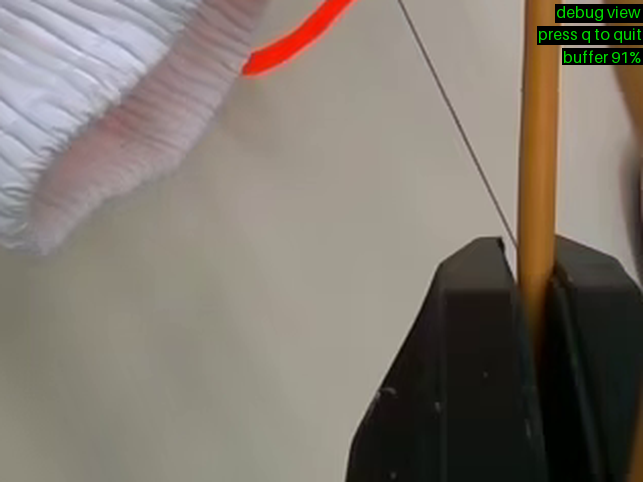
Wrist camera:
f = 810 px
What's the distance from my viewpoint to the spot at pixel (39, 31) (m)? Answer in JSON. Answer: {"value_m": 0.108}
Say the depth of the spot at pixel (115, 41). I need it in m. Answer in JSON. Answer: {"value_m": 0.111}
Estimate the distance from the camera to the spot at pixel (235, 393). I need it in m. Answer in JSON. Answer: {"value_m": 0.211}
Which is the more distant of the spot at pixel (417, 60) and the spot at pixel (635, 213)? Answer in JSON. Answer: {"value": "spot at pixel (635, 213)"}
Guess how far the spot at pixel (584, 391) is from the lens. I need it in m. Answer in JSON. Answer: {"value_m": 0.064}
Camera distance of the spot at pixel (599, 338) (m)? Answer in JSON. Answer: {"value_m": 0.068}
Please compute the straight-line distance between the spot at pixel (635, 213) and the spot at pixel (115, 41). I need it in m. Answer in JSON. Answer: {"value_m": 0.301}
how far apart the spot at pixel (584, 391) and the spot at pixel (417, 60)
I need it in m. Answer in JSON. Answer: {"value_m": 0.232}
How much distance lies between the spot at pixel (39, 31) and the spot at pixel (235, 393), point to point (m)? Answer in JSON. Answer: {"value_m": 0.123}
